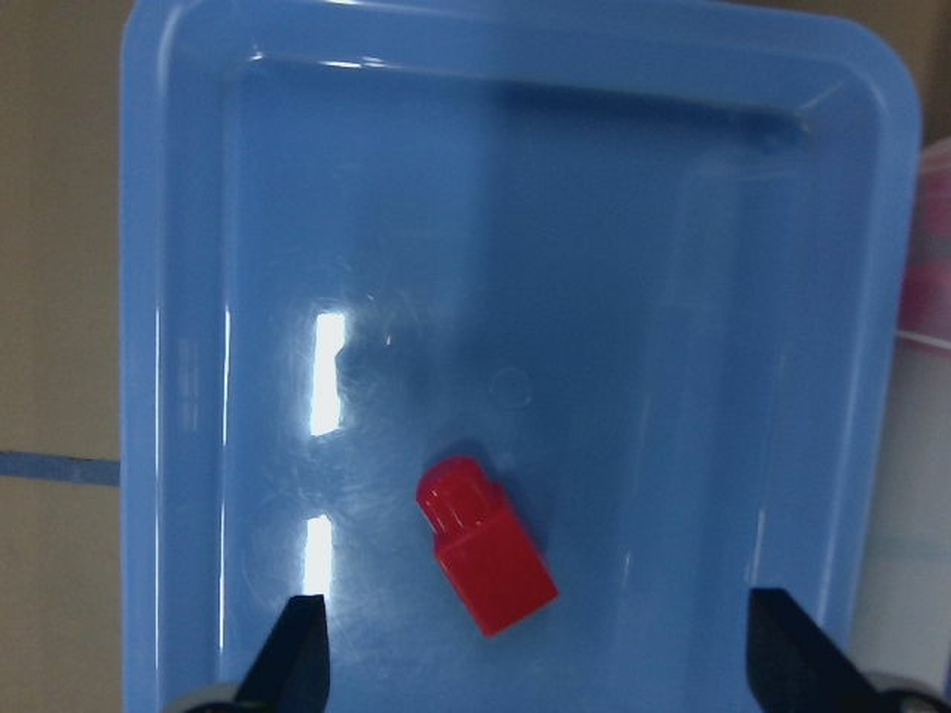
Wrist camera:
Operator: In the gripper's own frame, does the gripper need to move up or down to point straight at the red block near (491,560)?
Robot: Down
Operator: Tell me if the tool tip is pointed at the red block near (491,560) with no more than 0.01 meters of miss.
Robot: Nope
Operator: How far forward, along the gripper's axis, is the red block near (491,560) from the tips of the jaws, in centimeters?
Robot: 7.8 centimeters
